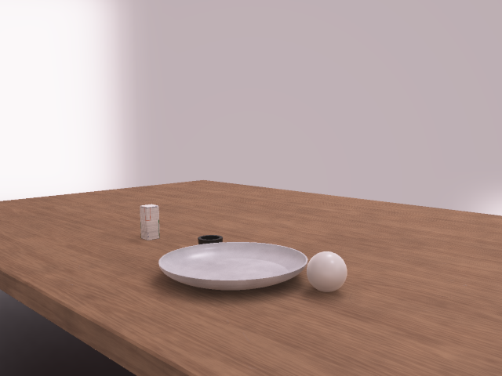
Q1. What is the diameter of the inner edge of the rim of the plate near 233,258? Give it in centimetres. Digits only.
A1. 17

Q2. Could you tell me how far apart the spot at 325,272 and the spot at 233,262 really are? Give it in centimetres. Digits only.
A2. 16

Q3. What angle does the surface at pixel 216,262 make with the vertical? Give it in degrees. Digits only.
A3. 89

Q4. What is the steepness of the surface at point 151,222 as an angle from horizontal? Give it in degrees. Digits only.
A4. 90

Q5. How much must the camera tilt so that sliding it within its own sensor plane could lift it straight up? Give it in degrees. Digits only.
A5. 7

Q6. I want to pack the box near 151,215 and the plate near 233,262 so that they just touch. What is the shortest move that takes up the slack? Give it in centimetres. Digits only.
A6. 15

